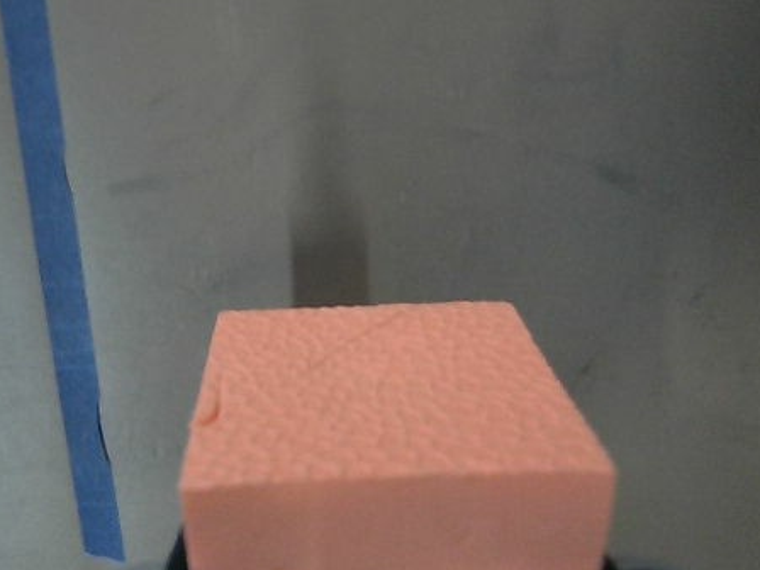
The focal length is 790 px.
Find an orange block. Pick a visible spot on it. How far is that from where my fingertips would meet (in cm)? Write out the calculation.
Where the fingertips would meet: at (372, 516), depth ≈ 16.0 cm
Orange block: at (396, 472), depth ≈ 10.2 cm
Forward = object depth - fingertip depth = 10.2 - 16.0 = -5.8 cm
Right of the fingertips ≈ -0.1 cm
Down from the fingertips ≈ -2.7 cm
Distance = √(forward² + right² + down²) = √((-5.8)² + (-0.1)² + (-2.7)²) = 6.4 cm
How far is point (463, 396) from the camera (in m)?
0.12
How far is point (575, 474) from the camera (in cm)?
10.2
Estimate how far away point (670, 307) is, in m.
0.19
